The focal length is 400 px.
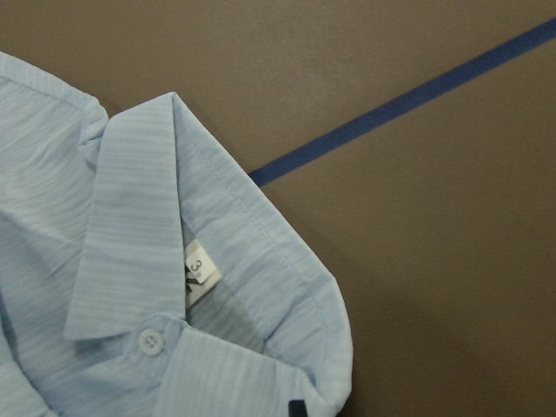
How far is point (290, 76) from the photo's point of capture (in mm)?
225

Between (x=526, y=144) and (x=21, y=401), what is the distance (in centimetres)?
27.6

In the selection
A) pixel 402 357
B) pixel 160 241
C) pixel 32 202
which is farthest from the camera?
pixel 32 202

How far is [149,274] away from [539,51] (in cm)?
23.0

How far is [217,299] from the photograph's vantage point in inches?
7.66

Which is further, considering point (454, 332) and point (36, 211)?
point (36, 211)

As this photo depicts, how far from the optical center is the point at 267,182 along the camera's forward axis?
21.1cm

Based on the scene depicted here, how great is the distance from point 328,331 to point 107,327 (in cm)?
10.7

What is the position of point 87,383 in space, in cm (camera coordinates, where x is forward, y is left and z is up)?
(19.5, 9.3, -8.6)

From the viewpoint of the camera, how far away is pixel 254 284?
7.45 inches

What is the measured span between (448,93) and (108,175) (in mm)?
183

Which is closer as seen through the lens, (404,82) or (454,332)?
(454,332)

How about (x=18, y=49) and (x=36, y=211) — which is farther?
(x=18, y=49)

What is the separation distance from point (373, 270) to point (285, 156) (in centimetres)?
7.4

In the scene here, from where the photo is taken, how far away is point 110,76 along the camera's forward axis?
9.53 inches

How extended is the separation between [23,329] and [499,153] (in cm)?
25.7

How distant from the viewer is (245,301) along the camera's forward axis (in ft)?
0.623

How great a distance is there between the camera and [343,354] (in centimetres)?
16.9

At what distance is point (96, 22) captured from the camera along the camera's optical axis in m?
0.253

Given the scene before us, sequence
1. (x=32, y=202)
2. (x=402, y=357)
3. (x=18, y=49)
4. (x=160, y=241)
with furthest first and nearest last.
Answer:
(x=18, y=49), (x=32, y=202), (x=160, y=241), (x=402, y=357)

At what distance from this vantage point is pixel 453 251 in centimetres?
19.0

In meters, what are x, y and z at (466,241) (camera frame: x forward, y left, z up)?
(0.190, -0.089, -0.016)

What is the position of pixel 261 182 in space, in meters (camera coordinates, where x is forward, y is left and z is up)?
(0.212, 0.009, 0.013)
